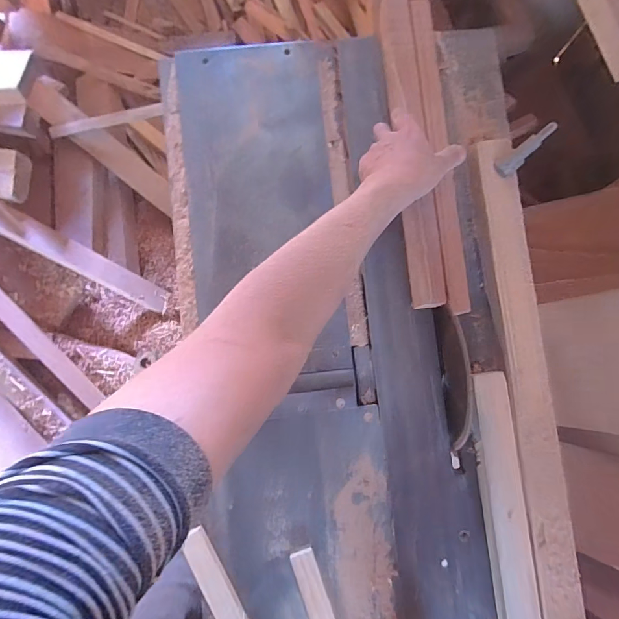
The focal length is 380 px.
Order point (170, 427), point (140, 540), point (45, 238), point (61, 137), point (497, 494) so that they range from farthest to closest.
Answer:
point (61, 137)
point (45, 238)
point (497, 494)
point (170, 427)
point (140, 540)

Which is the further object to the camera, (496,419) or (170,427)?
(496,419)

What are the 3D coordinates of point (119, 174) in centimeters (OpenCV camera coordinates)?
(-55.2, -38.9, 114.8)

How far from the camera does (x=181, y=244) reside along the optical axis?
21.94 inches

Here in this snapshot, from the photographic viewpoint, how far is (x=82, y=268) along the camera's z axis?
0.941m

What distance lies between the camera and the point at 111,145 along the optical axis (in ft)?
3.698

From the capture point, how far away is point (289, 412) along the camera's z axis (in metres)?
0.519

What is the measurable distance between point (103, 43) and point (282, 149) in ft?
4.057

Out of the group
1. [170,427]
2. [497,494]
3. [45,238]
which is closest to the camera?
[170,427]

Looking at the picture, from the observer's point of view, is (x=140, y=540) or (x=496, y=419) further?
(x=496, y=419)

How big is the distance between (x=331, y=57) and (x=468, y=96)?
0.215 m

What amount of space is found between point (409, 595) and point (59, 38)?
1772 millimetres

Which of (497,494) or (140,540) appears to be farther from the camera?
(497,494)

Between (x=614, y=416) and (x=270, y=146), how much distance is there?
27.97 inches

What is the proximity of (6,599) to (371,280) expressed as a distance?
48.1cm

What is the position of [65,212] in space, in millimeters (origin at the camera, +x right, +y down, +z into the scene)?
(-685, -271, 1110)

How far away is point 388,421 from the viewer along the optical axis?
0.520 metres

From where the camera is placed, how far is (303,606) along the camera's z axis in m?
0.486

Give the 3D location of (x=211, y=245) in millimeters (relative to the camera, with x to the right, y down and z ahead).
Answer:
(-138, -89, 548)

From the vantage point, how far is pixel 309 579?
0.485 meters

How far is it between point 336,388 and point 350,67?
1.556 ft

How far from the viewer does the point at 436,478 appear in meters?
0.511

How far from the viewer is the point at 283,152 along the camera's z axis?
56.7 centimetres
